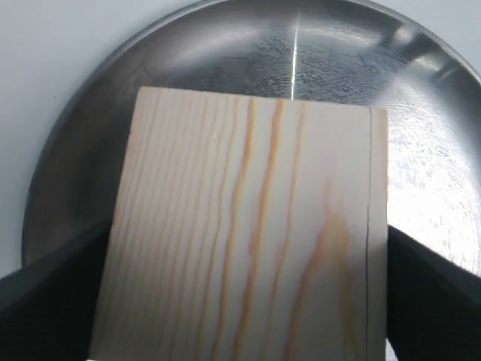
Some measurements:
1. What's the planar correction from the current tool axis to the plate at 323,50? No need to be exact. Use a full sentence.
Aligning the claw with the plate at 323,50 in the gripper frame takes 4 cm right and 6 cm up.
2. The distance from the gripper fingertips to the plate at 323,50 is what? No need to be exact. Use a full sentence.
From the fingertips, the distance to the plate at 323,50 comes to 13 cm.
